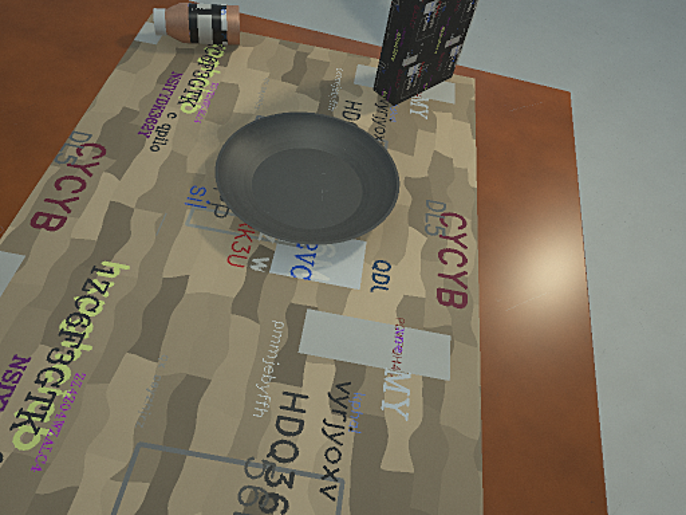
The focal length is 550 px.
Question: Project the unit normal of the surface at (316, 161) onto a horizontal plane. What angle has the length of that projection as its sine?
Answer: About 0 deg

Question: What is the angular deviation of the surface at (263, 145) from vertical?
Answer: About 62 deg

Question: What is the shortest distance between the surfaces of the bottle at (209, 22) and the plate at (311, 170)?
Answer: About 0.148 meters

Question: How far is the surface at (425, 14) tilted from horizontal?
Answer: About 90 deg

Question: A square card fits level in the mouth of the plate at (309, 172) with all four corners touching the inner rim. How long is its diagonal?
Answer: About 0.177 meters

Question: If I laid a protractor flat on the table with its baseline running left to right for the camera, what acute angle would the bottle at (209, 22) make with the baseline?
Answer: About 8 deg

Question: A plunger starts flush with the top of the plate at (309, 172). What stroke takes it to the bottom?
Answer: About 0.020 meters

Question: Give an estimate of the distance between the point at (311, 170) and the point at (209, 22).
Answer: About 0.240 meters

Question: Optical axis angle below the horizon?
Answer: About 53 deg

